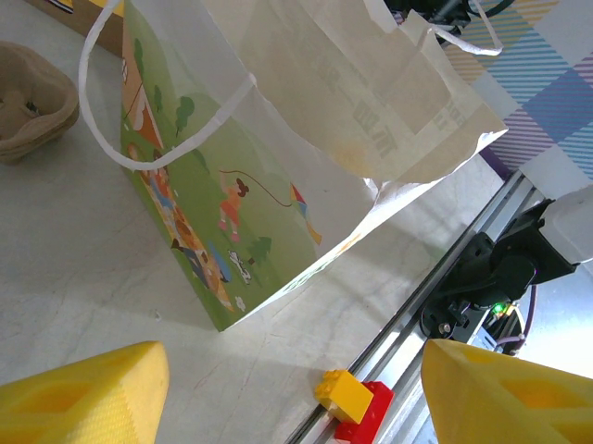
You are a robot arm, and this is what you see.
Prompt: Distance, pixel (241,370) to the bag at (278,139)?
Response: 259 mm

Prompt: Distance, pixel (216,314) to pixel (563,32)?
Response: 641 mm

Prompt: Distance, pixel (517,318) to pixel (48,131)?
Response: 606 mm

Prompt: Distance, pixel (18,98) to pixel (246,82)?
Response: 318 mm

